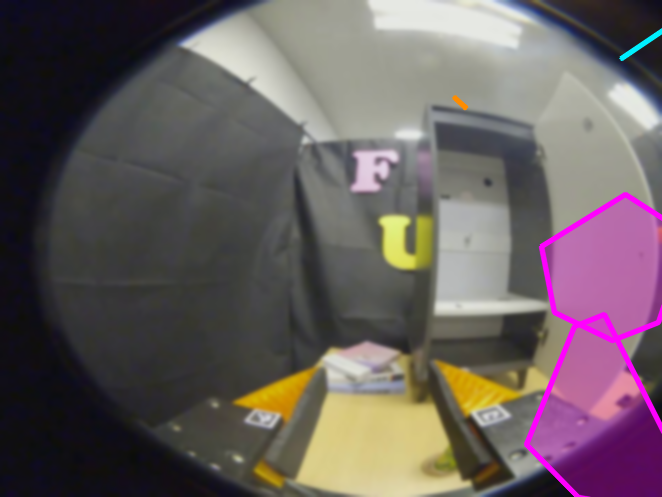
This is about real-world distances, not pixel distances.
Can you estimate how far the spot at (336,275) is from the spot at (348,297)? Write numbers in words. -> Fourteen centimetres.
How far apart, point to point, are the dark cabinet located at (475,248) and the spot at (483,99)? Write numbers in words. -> Two hundred forty-six centimetres.
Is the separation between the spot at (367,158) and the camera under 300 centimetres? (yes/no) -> Yes.
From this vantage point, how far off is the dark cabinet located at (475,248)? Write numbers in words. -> Sixty-eight centimetres.
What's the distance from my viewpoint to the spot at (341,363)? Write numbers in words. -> Sixty centimetres.
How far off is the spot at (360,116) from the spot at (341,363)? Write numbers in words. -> Three hundred nineteen centimetres.
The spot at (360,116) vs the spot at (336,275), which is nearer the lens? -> The spot at (336,275).
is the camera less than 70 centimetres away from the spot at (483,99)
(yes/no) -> No.
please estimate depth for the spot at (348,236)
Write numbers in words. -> One hundred sixteen centimetres.
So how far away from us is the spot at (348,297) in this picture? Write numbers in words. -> One hundred eight centimetres.
